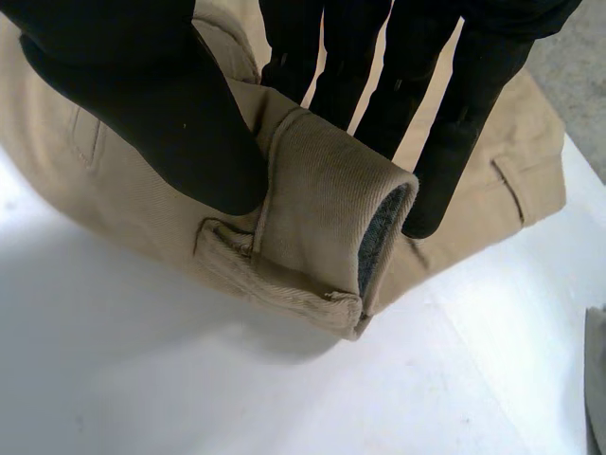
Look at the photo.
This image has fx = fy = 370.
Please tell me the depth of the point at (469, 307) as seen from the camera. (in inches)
9.4
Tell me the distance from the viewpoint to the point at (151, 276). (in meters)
0.139
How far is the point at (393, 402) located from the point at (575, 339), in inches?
8.4
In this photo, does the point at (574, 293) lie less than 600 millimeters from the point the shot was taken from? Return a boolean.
True
